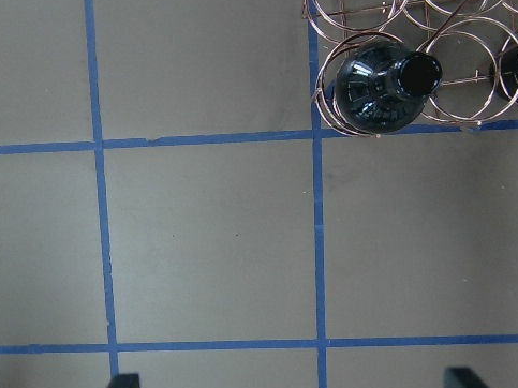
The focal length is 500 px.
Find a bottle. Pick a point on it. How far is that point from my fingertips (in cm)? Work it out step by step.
Where the fingertips would meet: pixel (289, 381), depth ≈ 16.0 cm
Bottle: pixel (394, 80), depth ≈ 30.0 cm
Forward = object depth - fingertip depth = 30.0 - 16.0 = 14.0 cm
Right of the fingertips ≈ 7.3 cm
Down from the fingertips ≈ -12.9 cm
Straight-line distance = √(forward² + right² + down²) = √(14.0² + 7.3² + (-12.9)²) = 20.4 cm
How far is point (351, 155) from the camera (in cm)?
54.4
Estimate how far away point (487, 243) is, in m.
0.547
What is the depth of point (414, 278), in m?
0.556
